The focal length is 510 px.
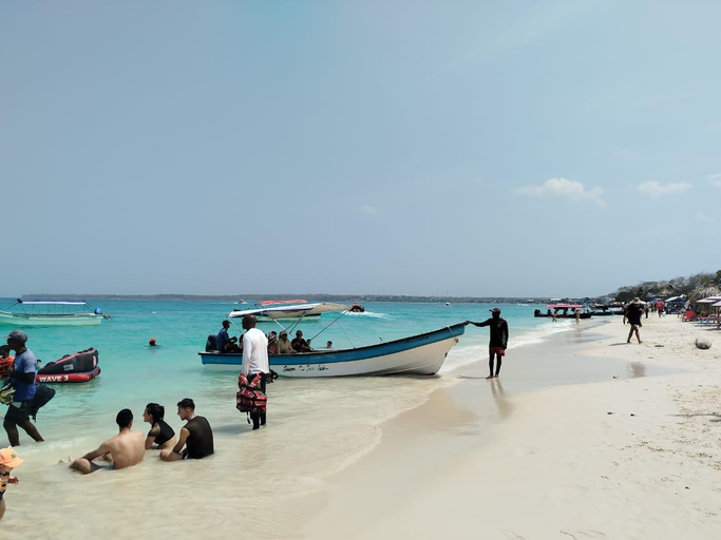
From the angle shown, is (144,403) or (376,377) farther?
(376,377)

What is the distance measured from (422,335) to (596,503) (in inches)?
380

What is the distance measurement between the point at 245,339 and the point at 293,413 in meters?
3.01

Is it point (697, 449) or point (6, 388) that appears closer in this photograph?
point (697, 449)

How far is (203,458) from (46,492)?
1.93 meters

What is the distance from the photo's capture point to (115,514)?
5617mm

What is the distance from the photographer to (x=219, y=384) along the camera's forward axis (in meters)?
15.5

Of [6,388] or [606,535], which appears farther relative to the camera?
[6,388]

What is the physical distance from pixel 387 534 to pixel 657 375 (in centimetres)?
1068

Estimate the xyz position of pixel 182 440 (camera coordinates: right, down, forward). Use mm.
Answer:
(-2584, 2481, 7408)

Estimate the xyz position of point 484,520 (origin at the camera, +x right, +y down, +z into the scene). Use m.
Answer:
(1.15, 2.35, 4.68)

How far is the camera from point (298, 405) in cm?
1171

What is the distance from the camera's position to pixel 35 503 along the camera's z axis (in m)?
6.04

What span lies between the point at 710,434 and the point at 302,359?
10.8 metres

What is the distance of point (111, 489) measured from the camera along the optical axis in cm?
639

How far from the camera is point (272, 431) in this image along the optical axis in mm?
9112

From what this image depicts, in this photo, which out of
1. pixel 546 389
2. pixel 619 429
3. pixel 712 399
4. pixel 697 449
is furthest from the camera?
pixel 546 389

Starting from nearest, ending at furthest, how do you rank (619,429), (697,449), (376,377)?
(697,449) → (619,429) → (376,377)

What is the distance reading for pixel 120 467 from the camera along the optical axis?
7.13m

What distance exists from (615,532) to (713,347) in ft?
56.5

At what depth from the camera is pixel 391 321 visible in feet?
189

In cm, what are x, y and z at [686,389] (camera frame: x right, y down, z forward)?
(674, 249, 1023)

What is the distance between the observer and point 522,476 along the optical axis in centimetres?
580
